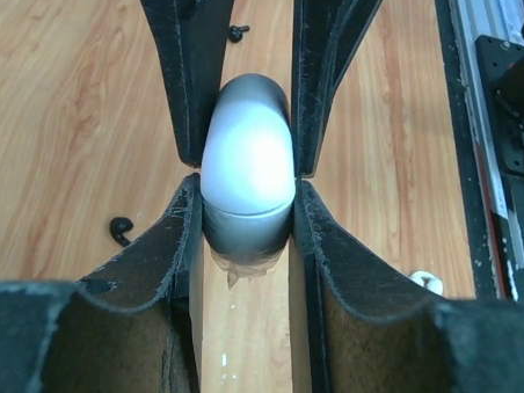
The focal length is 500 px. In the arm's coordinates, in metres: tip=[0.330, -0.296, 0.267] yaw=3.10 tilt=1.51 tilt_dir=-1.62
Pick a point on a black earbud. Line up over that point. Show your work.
Black earbud: pixel (119, 226)
Where the gripper would land: (252, 188)
Offset right in the picture ≈ -0.062 m
Offset up in the picture ≈ 0.091 m (measured parallel to the ground, though from here the point appears below the landing spot)
Picture right, in the arm's axes = (cos(yaw), sin(yaw)) = (cos(3.10), sin(3.10)) = (-0.999, 0.042)
Picture up, in the arm's axes = (-sin(yaw), cos(yaw)) = (-0.042, -0.999)
Move = offset right * picture right + offset up * picture up = -0.062 * (-0.999, 0.042) + 0.091 * (-0.042, -0.999) = (0.058, -0.094) m
Goal = tip + move = (0.330, -0.296) + (0.058, -0.094) = (0.388, -0.390) m
Distance to move = sqrt(0.058^2 + (-0.094)^2) = 0.110 m
Lined up before the move (within 0.02 m)? 0.110 >= 0.02, so no
